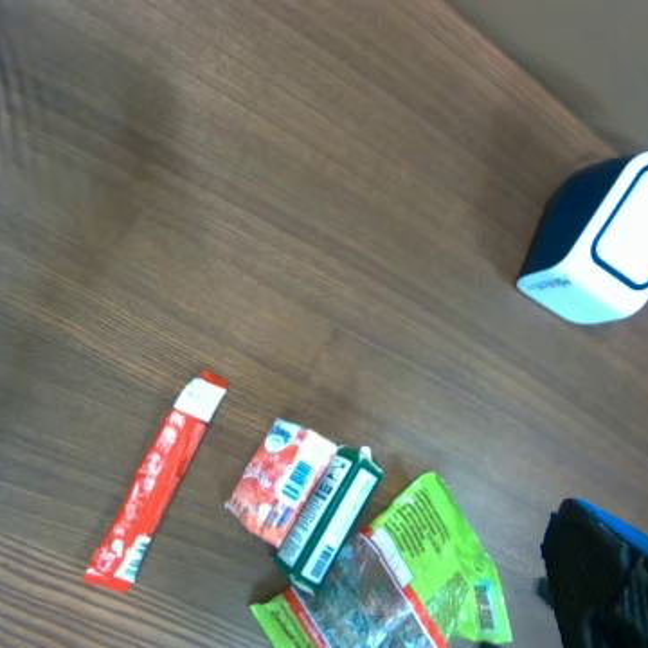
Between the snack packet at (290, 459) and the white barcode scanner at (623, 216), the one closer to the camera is the snack packet.
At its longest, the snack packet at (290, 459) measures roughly 7.2cm.
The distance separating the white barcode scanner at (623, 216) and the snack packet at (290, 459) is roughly 31.0cm.
